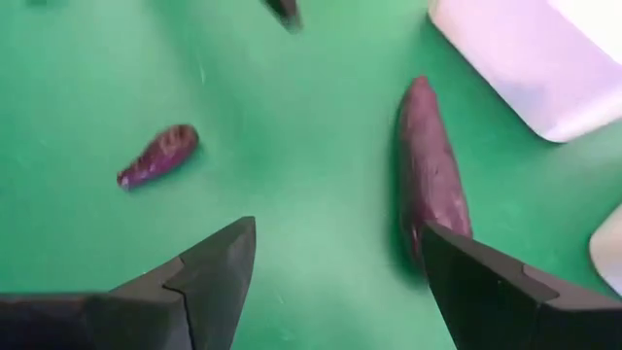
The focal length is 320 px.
So how far away from us is point 19,174 in this picture (mm)? Number only.

212

point 165,149 or point 545,153 nearer to camera

point 165,149

dist point 204,301 to point 19,174 (mm)? Number only.

230

I'm trying to tell which is farther from the camera, point 267,262 or point 258,149.

point 258,149

